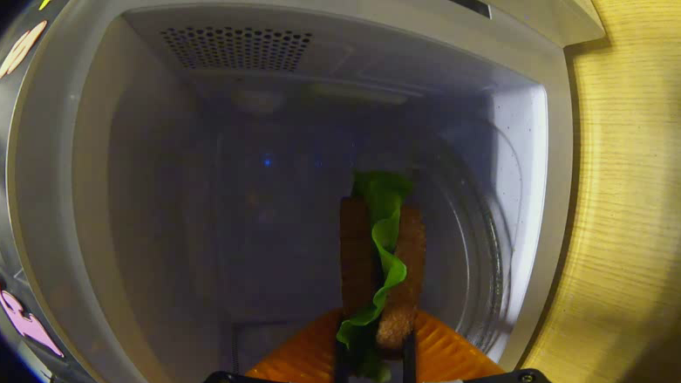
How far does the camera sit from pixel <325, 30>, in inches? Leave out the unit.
3.1
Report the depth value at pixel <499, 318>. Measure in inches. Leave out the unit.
5.0
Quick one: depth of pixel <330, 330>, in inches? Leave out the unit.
4.2
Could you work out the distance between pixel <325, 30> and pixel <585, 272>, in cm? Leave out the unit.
19.7
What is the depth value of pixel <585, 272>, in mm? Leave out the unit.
113
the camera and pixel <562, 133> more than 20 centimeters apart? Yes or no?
no
